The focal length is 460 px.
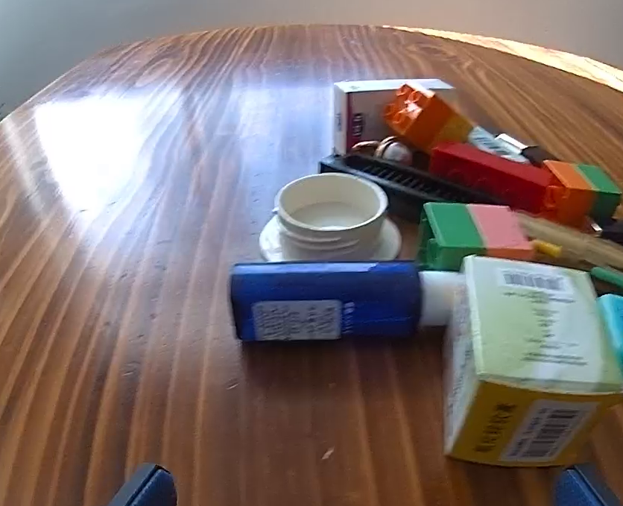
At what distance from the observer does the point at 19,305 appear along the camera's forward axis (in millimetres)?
197

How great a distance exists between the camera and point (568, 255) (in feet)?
0.624

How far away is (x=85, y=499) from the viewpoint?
12.1 centimetres

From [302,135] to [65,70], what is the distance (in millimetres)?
1286

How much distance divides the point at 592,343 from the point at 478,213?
0.283ft

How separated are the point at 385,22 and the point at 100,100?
98.6cm

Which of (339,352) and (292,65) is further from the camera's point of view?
(292,65)

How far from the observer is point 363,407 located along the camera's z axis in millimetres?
149

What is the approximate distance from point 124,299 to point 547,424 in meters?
0.176

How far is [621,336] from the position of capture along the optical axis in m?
0.148

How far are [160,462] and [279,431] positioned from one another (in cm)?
4.2

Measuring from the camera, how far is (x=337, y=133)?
0.293m

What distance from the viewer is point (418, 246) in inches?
7.89

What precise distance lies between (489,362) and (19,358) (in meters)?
0.187

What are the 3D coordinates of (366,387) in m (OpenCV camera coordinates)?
(0.019, 0.047, 0.155)

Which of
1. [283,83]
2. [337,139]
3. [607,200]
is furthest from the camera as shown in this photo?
[283,83]

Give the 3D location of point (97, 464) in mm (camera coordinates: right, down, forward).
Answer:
(-75, 68, 132)

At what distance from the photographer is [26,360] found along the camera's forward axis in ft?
0.554

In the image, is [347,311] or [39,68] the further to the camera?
[39,68]

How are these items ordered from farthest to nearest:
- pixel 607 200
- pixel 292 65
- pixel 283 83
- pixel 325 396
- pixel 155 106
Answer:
pixel 292 65, pixel 283 83, pixel 155 106, pixel 607 200, pixel 325 396

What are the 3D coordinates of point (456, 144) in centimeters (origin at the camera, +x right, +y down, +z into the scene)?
(7.8, -6.2, 24.0)

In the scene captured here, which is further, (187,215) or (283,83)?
(283,83)

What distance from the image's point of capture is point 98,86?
1.635 feet
